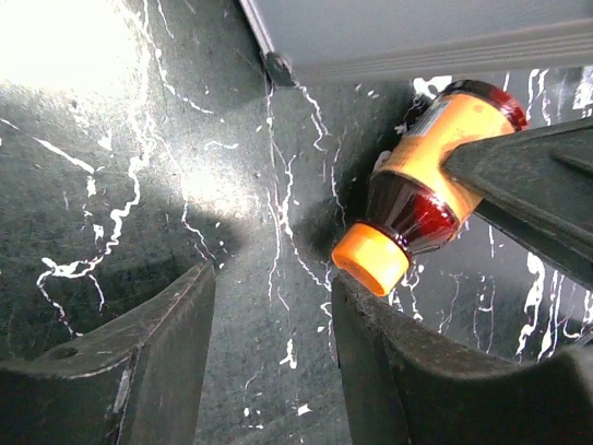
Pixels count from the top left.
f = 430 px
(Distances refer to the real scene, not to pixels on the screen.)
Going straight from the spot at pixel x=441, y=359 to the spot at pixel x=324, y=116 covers 12.6 centimetres.
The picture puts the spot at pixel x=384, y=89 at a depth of 19.7 centimetres.
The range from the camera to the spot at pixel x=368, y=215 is 17.7 centimetres.
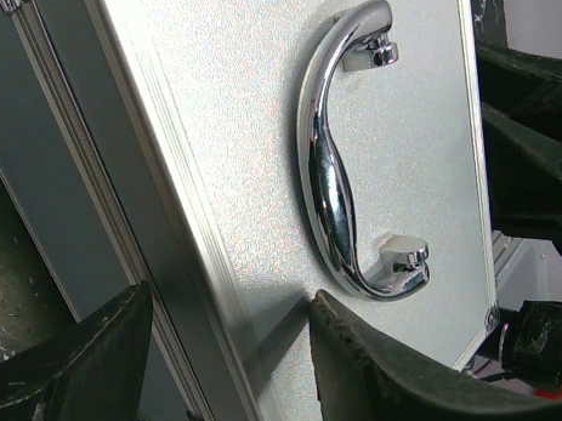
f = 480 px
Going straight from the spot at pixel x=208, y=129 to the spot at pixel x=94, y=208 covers 5.7 centimetres.
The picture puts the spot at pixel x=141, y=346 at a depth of 12.9 centimetres.
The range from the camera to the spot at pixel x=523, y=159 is 23.1 centimetres.
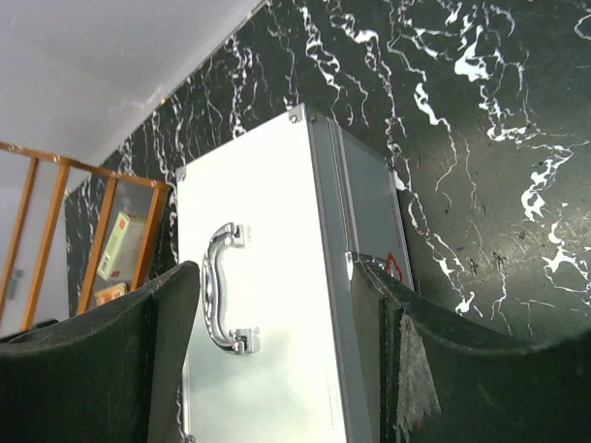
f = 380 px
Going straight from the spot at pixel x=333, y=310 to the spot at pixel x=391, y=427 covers 15.2 centimetres.
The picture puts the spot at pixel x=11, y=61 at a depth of 60.2 centimetres.
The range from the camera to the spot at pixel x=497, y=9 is 36.5 centimetres.
